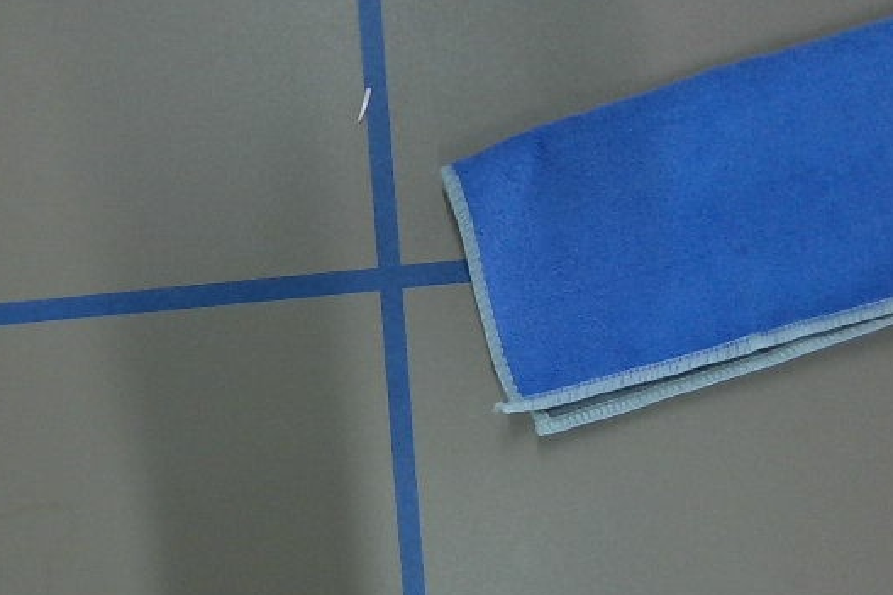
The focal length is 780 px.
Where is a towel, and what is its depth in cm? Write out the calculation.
Location: (680, 238)
Edge pixels: (674, 83), (764, 367)
Span in the image = √((764 - 674)² + (367 - 83)²) = 298 px
Physical span ≈ 12.1 cm
Distance = focal length · physical span / span in the image = 780 · 12.1 / 298 = 31.7 cm
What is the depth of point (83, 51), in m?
0.350
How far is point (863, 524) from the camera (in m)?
0.326
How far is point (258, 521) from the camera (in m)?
0.349
